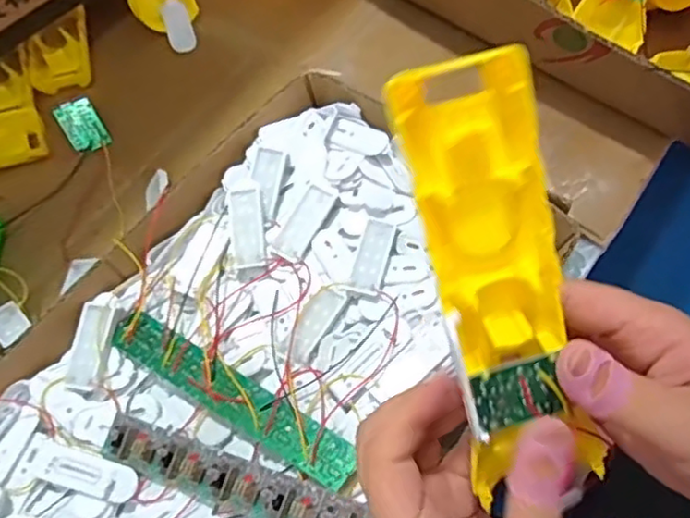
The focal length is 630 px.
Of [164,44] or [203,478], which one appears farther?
[164,44]

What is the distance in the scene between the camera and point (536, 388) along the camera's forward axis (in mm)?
211

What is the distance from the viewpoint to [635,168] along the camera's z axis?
450 mm

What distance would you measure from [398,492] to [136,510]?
8.36 inches

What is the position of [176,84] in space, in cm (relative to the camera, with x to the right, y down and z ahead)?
(-12.8, -13.5, 53.6)

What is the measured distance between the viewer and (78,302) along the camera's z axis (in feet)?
1.34

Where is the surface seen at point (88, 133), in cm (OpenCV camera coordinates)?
(-18.4, -9.0, 50.7)

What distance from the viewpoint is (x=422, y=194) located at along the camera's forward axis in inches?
7.82

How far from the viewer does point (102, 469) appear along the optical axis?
366 millimetres

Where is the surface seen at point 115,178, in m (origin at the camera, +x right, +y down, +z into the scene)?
(-0.163, -0.057, 0.495)

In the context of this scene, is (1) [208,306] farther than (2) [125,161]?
No

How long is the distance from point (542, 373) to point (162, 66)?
439 millimetres

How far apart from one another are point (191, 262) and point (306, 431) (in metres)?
0.13

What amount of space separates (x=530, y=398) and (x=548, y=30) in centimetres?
32.6

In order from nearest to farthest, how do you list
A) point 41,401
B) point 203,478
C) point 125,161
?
point 203,478 < point 41,401 < point 125,161

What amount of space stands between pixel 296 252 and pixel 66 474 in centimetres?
17.7

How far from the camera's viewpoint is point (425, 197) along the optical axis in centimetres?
19.9

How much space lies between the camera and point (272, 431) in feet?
1.15

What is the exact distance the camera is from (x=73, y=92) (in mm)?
542

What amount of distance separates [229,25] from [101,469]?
364 mm

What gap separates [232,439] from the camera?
1.214 feet

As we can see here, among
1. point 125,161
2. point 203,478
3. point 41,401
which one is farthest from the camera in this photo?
point 125,161
